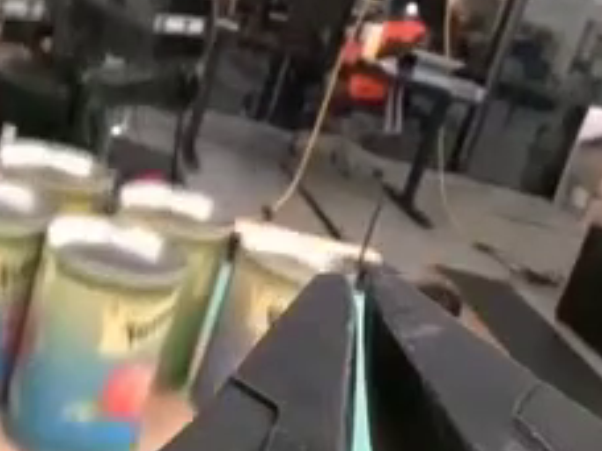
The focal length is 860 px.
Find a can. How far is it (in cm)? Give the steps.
Location: (101, 309)
Edge pixels: (27, 327), (158, 359)
Apparent size = √((158 - 27)² + (359 - 327)²) = 135 px
True size ≈ 5.9 cm
Distance = focal length · true size / apparent size = 860 · 5.9 / 135 = 37.6 cm
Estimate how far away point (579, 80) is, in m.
5.322
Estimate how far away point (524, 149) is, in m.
5.366
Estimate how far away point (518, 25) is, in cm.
518.0
